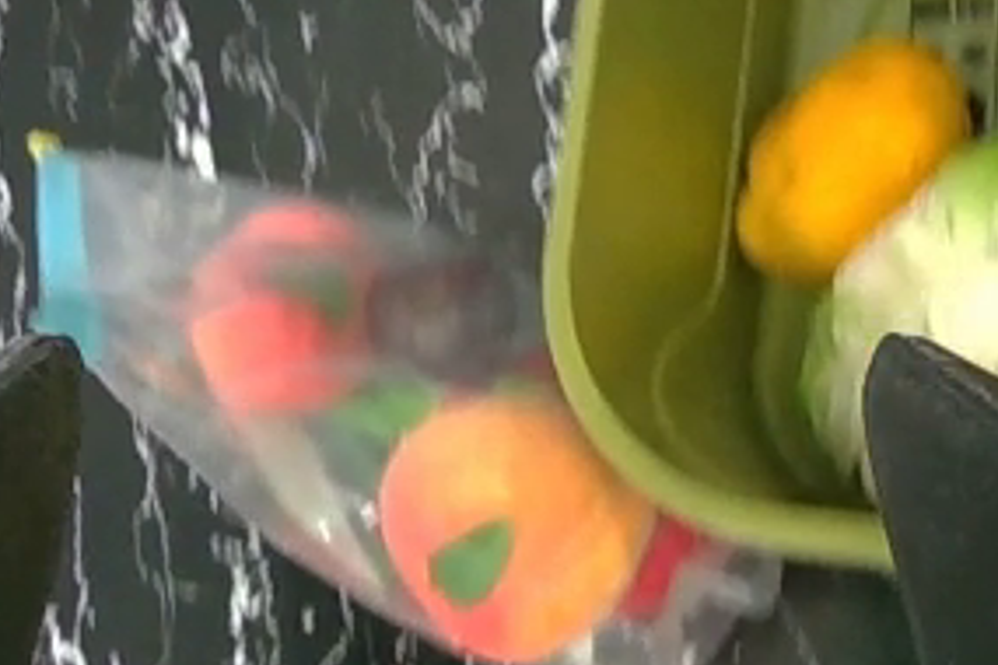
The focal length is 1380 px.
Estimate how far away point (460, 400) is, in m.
0.407
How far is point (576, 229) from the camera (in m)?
0.382
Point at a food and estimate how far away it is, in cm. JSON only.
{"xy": [880, 117], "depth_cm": 44.2}
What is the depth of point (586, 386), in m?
0.361
